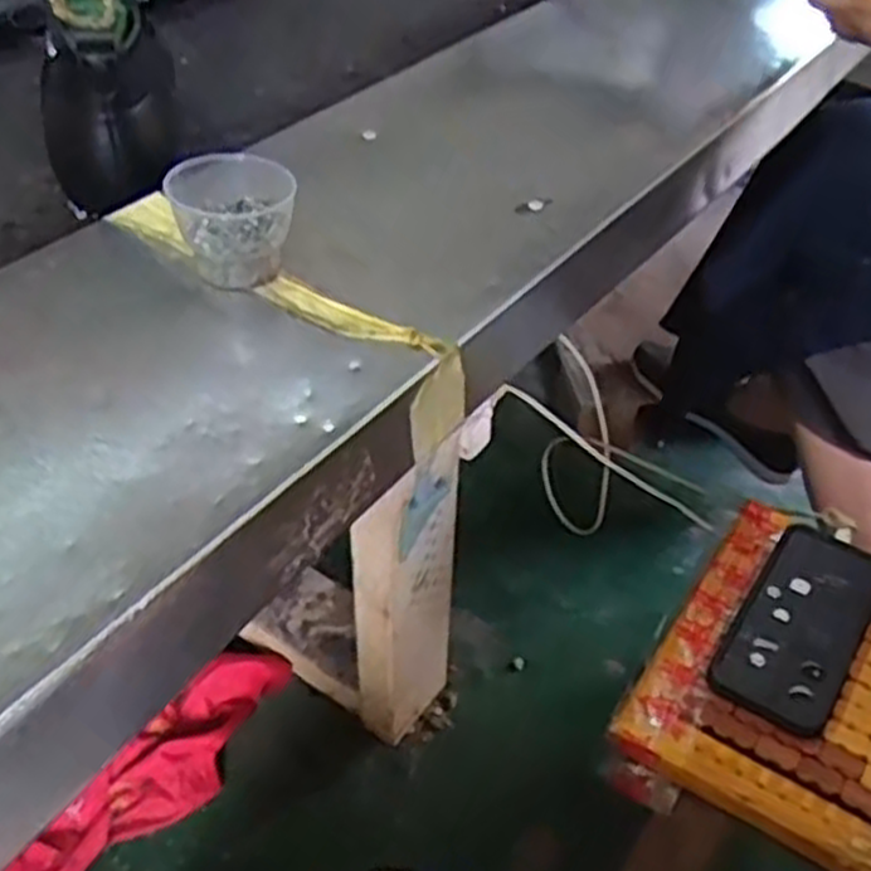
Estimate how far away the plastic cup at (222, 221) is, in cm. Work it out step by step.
Endpoints: (229, 152), (229, 289)
Physical size ~ 7.3 cm
Size in the image = 289 - 152 = 137 px
Focal length ~ 980 px
Distance = focal length * physical size / size in the image = 980 * 7.3 / 137 = 52.2 cm
